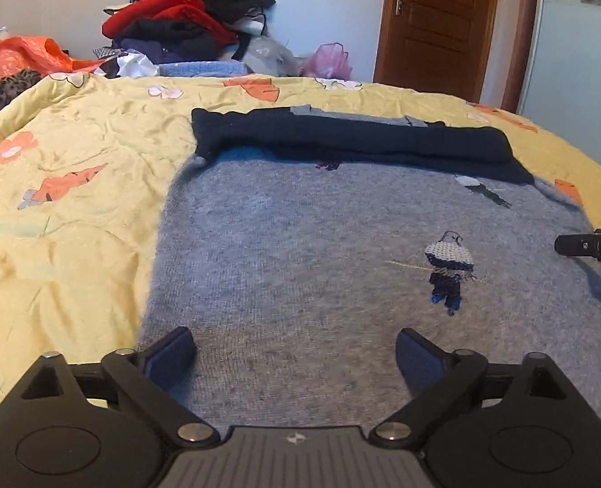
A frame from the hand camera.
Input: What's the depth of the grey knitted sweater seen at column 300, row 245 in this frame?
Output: 8.0 inches
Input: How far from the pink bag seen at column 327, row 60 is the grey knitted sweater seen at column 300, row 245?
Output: 78.1 inches
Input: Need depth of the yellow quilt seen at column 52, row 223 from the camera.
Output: 7.9 inches
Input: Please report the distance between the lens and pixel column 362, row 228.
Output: 8.8 inches
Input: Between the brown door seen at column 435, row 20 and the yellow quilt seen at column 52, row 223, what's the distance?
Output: 101.5 inches
